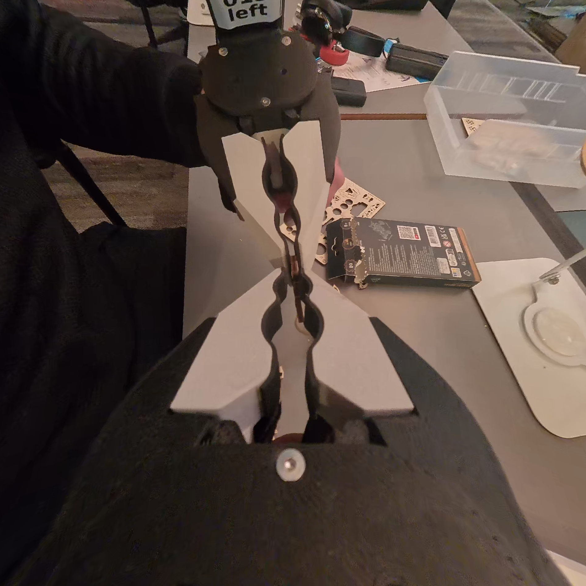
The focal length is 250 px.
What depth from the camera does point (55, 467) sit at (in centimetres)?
18.9

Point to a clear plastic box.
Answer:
(508, 126)

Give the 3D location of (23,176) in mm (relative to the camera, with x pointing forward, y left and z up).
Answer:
(202, 219, 94)

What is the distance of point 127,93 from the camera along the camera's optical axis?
0.790ft

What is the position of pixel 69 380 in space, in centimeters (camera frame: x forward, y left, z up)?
(19.8, 17.9, -7.1)

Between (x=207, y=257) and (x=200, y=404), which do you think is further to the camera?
(x=207, y=257)

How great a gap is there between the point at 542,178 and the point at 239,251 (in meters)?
0.563

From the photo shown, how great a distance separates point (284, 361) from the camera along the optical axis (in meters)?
0.287

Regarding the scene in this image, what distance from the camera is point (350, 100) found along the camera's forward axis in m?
0.510

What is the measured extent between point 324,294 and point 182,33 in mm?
2615

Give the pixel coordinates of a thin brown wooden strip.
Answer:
(298, 300)

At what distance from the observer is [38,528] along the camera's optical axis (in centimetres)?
18.5

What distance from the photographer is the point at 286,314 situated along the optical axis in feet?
1.026

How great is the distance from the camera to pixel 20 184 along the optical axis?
0.196 meters

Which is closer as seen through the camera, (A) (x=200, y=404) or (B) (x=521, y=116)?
(A) (x=200, y=404)

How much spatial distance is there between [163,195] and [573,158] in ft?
4.756

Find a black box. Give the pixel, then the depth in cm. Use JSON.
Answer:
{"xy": [403, 250], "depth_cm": 33.7}

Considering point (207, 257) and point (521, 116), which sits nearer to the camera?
point (207, 257)

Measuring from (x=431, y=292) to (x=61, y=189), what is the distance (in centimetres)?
169.1

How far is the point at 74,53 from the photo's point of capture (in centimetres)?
23.5
